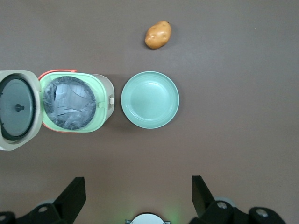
What's the horizontal offset of the cream rice cooker at (75,105) from the tool tip in this view? Answer in a sentence.
Seen from the wrist camera, the cream rice cooker at (75,105) is offset from the fingertips by 7.4 inches to the left.

how far is the cream rice cooker at (75,105) off the gripper line vertically in the hand cam
Answer in a sentence.
In the gripper frame, the vertical correction needed to align with the cream rice cooker at (75,105) is 1.3 inches up.

